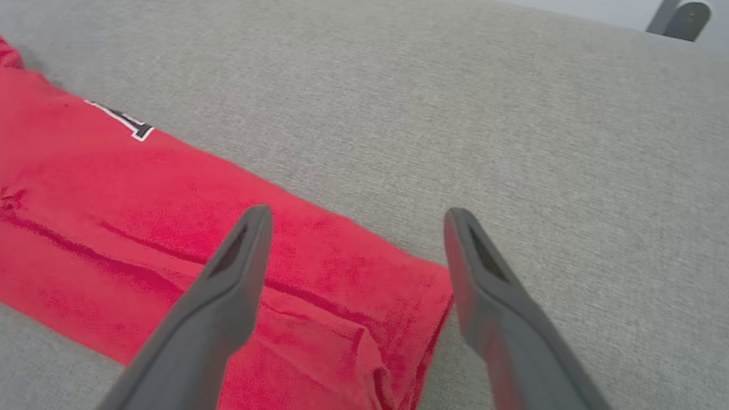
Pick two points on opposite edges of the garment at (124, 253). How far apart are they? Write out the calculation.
Actual size ≈ 13.7 cm
Edges: (82, 343), (178, 140)
Size in pixels = √((178 − 82)² + (343 − 140)²) = 225 px
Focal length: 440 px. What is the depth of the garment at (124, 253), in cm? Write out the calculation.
Depth = focal length × actual size / size in pixels = 440 × 13.7 / 225 = 26.8 cm
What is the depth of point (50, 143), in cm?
30.0
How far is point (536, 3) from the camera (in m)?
0.601
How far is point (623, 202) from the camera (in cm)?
27.0
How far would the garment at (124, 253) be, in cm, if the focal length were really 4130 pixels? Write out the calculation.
Depth = focal length × actual size / size in pixels = 4130 × 13.7 / 225 = 251.5 cm
